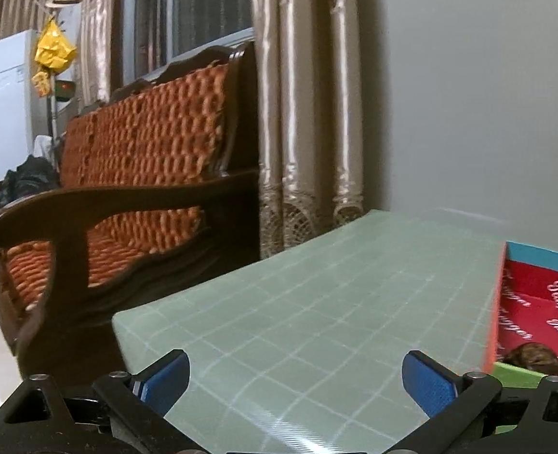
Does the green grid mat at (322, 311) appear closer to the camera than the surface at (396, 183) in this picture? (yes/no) yes
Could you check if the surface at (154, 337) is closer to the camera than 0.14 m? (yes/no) no
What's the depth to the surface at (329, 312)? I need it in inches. Maybe 13.3 in.
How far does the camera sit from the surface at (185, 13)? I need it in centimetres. Approximately 135.6 cm.
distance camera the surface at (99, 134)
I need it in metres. Estimated at 1.433 m.
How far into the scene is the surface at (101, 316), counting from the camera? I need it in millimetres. Around 609 mm.
